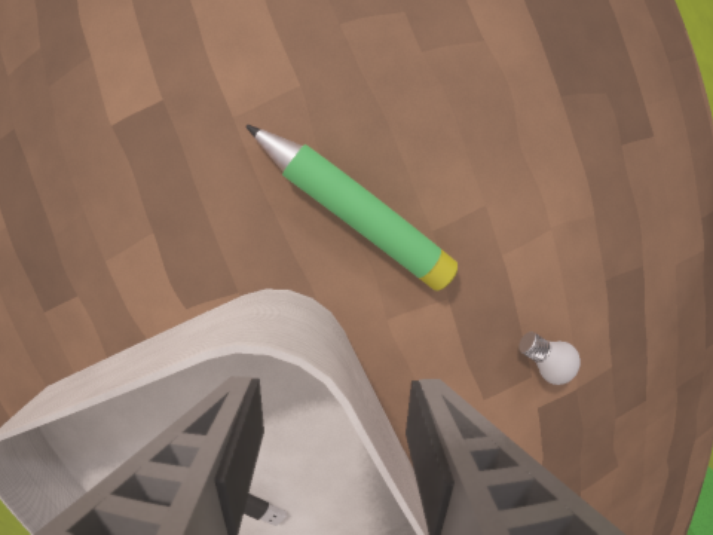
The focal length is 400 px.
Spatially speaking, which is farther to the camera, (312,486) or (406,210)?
(312,486)

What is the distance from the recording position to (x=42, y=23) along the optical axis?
0.135 meters

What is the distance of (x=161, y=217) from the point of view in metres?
0.165

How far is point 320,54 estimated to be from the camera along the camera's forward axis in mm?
153

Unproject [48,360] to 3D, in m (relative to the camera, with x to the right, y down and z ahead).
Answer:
(-0.178, 0.054, 0.178)

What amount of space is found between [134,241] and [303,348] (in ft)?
0.340

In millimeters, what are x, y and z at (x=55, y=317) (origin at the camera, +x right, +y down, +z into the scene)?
(-163, 27, 173)

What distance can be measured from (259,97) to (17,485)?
254 mm

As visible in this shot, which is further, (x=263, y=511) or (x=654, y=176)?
(x=263, y=511)

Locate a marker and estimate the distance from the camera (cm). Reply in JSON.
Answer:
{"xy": [358, 208], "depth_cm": 15.4}

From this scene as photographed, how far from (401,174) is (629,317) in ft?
0.511

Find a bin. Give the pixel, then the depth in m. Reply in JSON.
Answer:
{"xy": [297, 419], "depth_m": 0.189}

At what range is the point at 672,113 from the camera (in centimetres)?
16.6

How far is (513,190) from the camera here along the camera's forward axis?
0.172m

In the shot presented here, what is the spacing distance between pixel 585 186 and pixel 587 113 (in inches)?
1.45

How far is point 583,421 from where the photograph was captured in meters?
0.206

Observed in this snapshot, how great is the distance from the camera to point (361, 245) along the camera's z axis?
0.174 m

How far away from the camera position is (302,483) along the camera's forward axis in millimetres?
199

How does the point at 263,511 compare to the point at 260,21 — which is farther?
the point at 263,511

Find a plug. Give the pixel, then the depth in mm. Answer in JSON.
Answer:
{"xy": [263, 510], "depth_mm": 194}

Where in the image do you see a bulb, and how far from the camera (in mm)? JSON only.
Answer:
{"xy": [551, 357], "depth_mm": 173}
